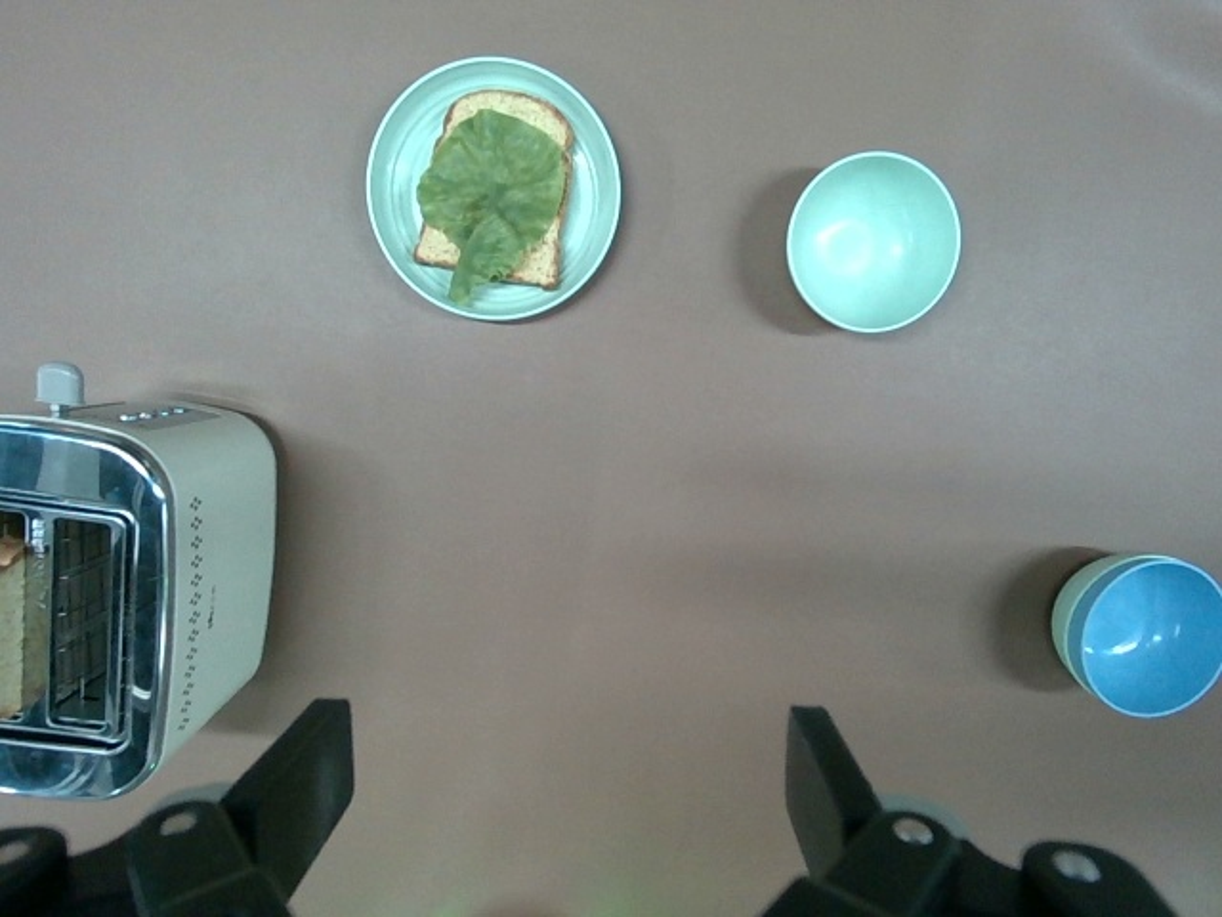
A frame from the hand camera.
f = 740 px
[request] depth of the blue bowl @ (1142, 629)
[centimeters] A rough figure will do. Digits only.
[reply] 65
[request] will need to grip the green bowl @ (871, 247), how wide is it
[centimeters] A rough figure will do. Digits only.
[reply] 13
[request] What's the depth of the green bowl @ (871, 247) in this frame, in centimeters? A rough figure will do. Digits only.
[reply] 61
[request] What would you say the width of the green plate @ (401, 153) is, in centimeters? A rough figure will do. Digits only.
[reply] 20
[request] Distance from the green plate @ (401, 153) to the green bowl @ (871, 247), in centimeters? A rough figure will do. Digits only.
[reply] 39
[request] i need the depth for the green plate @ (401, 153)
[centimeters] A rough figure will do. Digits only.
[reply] 58
